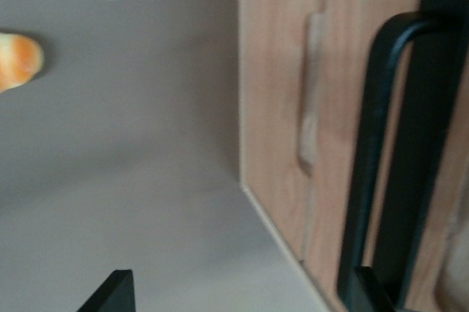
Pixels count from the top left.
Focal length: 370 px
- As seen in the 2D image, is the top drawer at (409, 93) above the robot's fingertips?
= yes
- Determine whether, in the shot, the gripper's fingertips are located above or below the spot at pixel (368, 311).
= above
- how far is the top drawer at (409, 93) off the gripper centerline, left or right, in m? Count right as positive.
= 0.079
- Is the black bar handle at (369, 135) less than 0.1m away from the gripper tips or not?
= yes
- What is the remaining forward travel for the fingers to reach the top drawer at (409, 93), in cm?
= 2.3
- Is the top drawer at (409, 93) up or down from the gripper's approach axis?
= up
